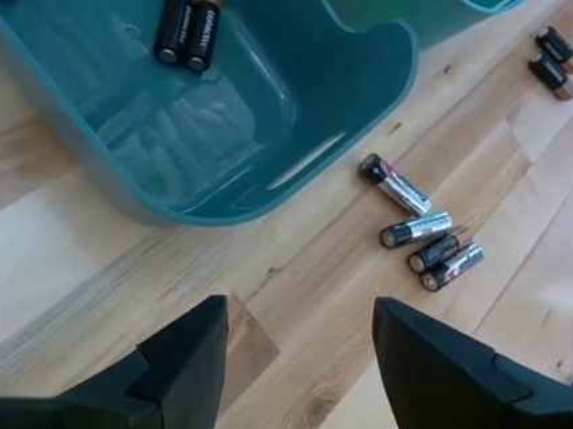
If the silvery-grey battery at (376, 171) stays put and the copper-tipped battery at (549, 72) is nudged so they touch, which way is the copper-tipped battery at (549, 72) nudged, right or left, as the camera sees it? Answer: Left.
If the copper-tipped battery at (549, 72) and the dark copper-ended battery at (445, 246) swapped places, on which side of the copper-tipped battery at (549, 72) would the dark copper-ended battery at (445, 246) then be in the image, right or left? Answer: Right.
